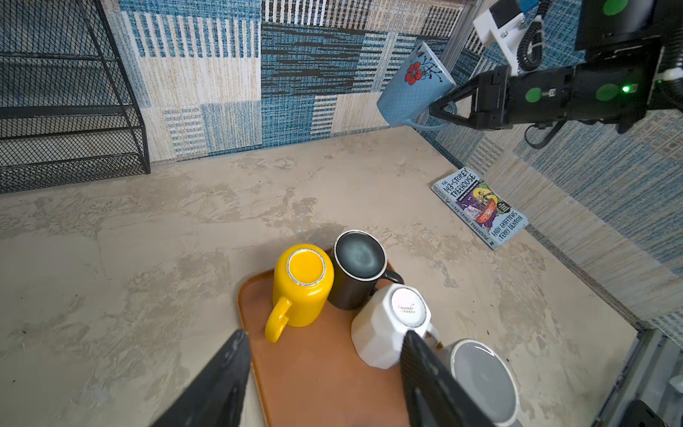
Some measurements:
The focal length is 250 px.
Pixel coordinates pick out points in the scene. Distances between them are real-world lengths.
- spatial distance the spot at pixel (471, 166) to the spot at pixel (581, 12): 547 mm
- camera range gap the spot at pixel (500, 295) over the spot at pixel (581, 12): 242 mm
- larger camera distance the spot at pixel (610, 407) or the spot at pixel (368, 346): The spot at pixel (610, 407)
